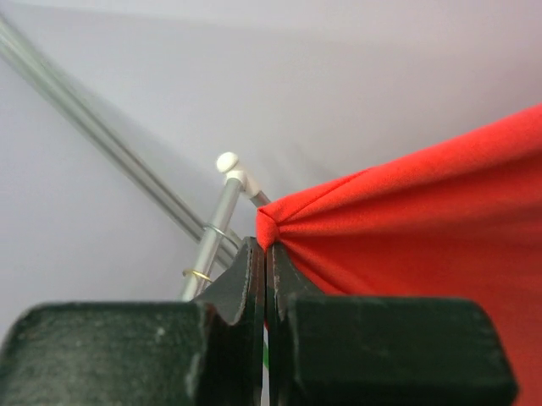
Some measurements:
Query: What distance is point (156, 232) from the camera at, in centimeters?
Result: ~59.0 cm.
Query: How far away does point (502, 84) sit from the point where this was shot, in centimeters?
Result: ~42.4 cm.
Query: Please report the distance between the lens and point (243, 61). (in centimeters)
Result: ~47.2 cm.
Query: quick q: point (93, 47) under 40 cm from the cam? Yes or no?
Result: No.
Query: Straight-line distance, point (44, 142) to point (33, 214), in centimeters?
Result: ~12.0 cm.
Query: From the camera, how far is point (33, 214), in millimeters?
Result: ~451 mm.
